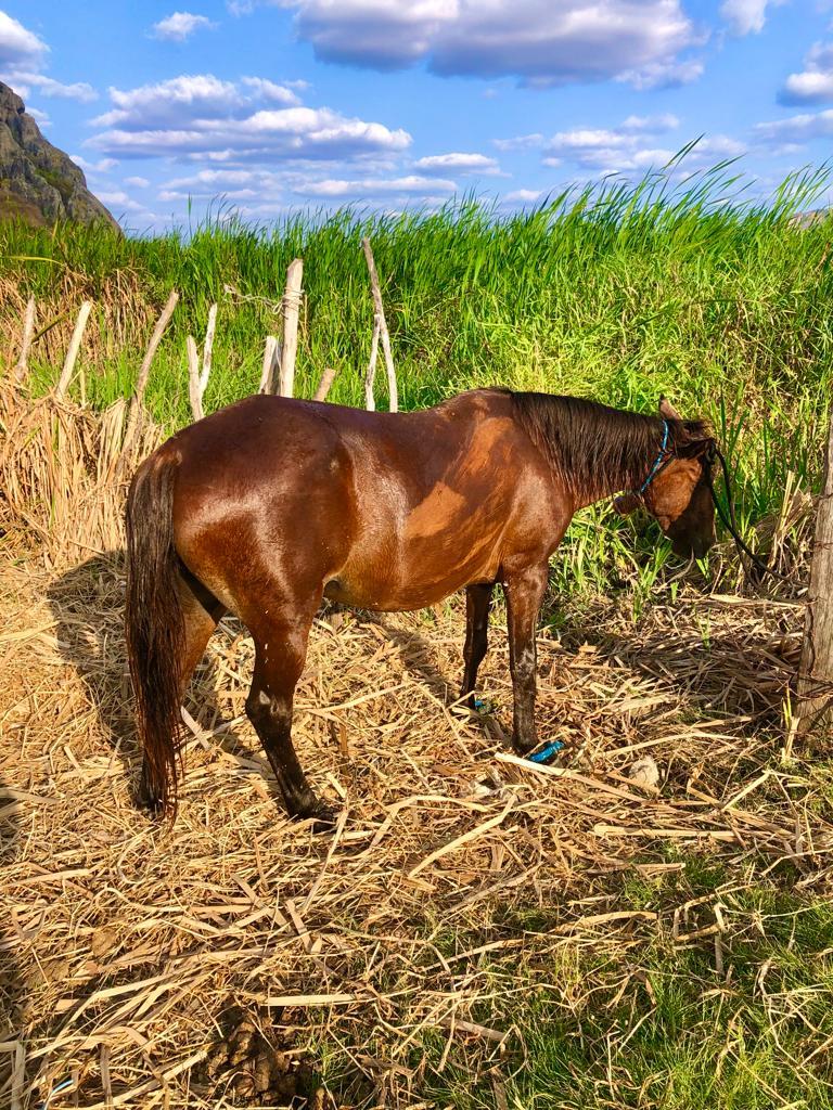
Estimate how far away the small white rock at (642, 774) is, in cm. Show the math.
Opposite edges: (648, 756), (648, 791)
True size ≈ 15.9 cm
Size in pixels = 791 - 756 = 35 px
Focal length ≈ 810 px
Distance = focal length * true size / size in pixels = 810 * 15.9 / 35 = 368.0 cm
